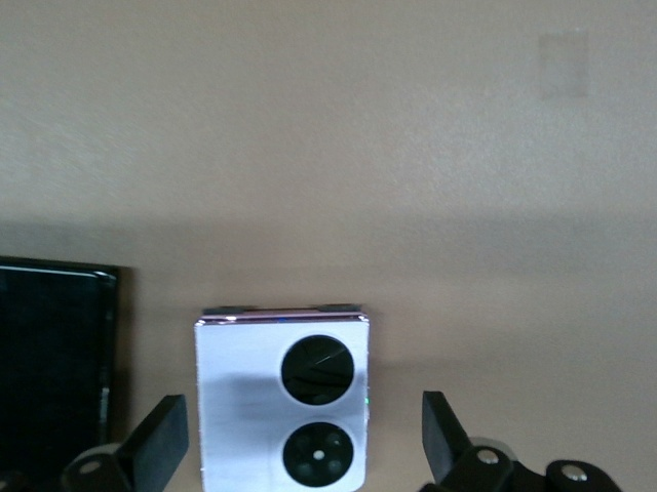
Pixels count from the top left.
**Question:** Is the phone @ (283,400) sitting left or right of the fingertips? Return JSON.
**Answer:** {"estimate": "left"}

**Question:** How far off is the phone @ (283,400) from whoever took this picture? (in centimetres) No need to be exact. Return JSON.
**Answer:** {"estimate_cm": 17}

